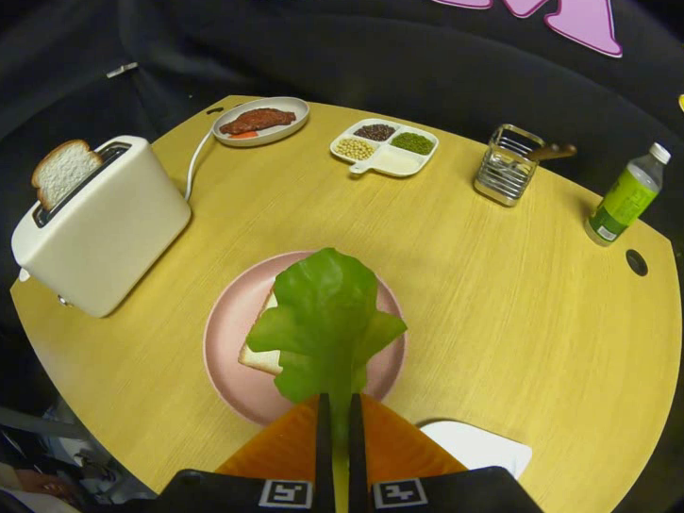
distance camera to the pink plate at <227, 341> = 0.294 m
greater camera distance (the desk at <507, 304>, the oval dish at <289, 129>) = the oval dish
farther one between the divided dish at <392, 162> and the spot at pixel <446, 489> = the divided dish at <392, 162>
